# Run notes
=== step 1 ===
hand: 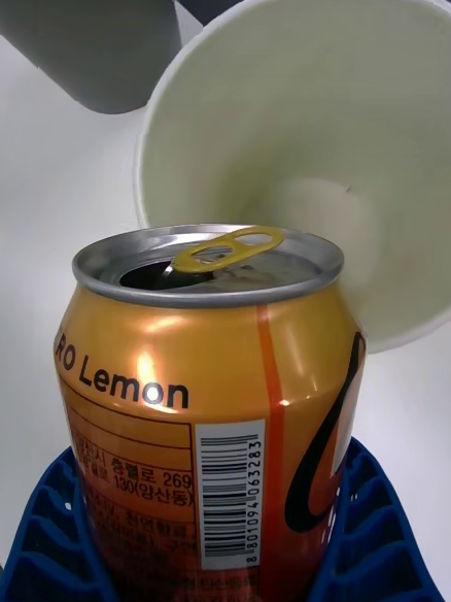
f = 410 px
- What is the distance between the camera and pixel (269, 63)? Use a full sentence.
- Measured from the camera, pixel (269, 63) is 278 mm away.
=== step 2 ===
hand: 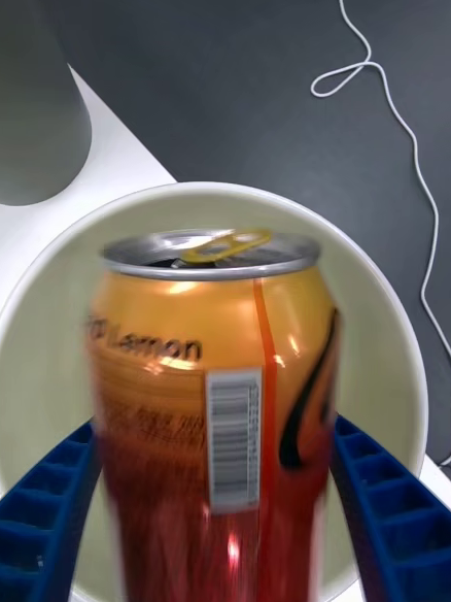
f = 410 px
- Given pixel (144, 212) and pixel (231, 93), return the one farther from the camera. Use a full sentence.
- Of pixel (144, 212) and pixel (231, 93), the one farther from the camera is pixel (231, 93).
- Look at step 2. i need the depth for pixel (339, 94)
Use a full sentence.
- The distance from the camera to pixel (339, 94) is 532 mm.
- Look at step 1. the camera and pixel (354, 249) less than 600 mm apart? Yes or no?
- Yes
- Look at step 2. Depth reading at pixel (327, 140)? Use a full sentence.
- From the lens, pixel (327, 140) is about 524 mm away.
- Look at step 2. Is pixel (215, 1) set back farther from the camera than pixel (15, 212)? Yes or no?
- Yes
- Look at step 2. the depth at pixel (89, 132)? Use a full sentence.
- The range from the camera to pixel (89, 132) is 438 mm.
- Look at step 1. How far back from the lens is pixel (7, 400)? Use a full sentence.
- Pixel (7, 400) appears at a camera distance of 477 mm.
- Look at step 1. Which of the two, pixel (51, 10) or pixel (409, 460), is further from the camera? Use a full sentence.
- Given pixel (51, 10) and pixel (409, 460), the farther one from the lens is pixel (409, 460).
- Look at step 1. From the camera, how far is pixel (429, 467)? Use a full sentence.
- Measured from the camera, pixel (429, 467) is 415 mm away.
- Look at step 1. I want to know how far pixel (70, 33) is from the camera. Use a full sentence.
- Seen from the camera, pixel (70, 33) lies at a depth of 371 mm.
